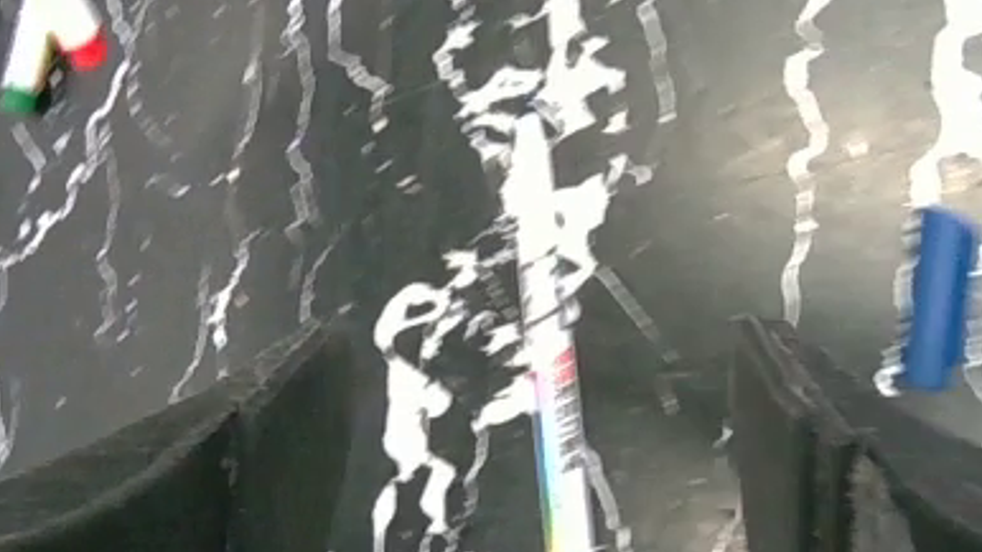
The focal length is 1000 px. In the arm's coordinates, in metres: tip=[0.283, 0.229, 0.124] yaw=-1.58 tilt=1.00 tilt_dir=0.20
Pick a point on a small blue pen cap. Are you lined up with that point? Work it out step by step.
Small blue pen cap: at (947, 240)
Where the gripper would land, going straight down: (681, 325)
Error right in the image ≈ 0.063 m
Error up in the image ≈ 0.021 m
Image right, in the arm's axes = (cos(yaw), sin(yaw)) = (cos(-1.58), sin(-1.58)) = (-0.009, -1.000)
Image up, in the arm's axes = (-sin(yaw), cos(yaw)) = (1.000, -0.009)
Move = error right * image right + error up * image up = 0.063 * (-0.009, -1.000) + 0.021 * (1.000, -0.009) = (0.020, -0.063) m
Goal = tip + move = (0.283, 0.229) + (0.020, -0.063) = (0.303, 0.166) m
Length of the move = sqrt(0.020^2 + (-0.063)^2) = 0.066 m
Lined up (within 0.02 m)? 0.066 >= 0.02, so no
